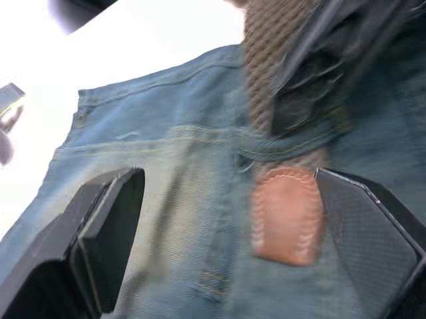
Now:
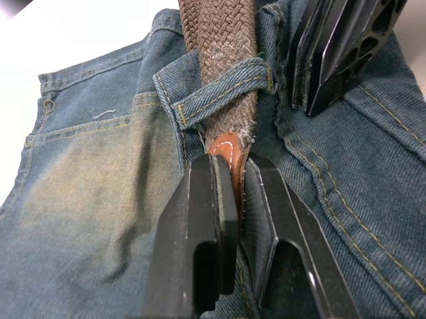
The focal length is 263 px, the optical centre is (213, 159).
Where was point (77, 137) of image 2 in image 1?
[99, 156]
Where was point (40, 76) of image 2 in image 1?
[79, 91]
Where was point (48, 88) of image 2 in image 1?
[85, 103]
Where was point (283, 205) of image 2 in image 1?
on the gripper
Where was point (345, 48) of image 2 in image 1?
moved
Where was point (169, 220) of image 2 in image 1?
on the gripper
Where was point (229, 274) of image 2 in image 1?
on the gripper
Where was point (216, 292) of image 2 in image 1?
on the gripper
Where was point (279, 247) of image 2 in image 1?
on the gripper
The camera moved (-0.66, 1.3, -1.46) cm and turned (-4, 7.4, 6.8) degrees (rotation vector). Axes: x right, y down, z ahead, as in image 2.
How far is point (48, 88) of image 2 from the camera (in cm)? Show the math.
Match in image 1: (85, 103)
Lens distortion: small
Without the rotation = (85, 103) rotated by (4, -7.4, -6.8) degrees = (30, 98)
Parallax in x = 30 - 48 = -18 px
Pixels from centre = 30 - 213 = -183 px
Depth = (focal length * move right - pixels from centre * move ahead) / parallax = (263 * (-0.66) - (-183) * (-1.46)) / (-18) = (-173.58 - 267.18) / (-18) = -440.76 / (-18) = 24.5 cm
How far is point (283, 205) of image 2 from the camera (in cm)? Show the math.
Match in image 1: it moves with the camera, so can't triangulate
Depth: about 6.4 cm
